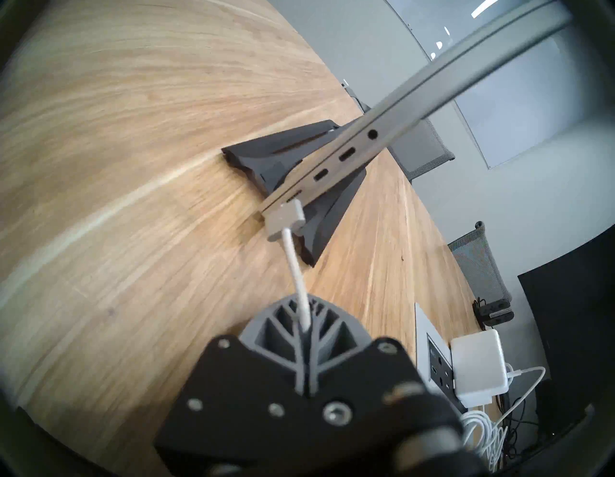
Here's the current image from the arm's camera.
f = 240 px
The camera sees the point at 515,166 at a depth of 72.4 in.
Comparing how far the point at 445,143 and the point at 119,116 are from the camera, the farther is the point at 445,143.
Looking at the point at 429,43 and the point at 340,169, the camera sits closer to the point at 340,169.
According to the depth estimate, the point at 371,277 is 9.0 in from the camera.
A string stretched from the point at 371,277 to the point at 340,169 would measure 6.2 in.
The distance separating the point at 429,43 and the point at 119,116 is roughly 96.4 in.
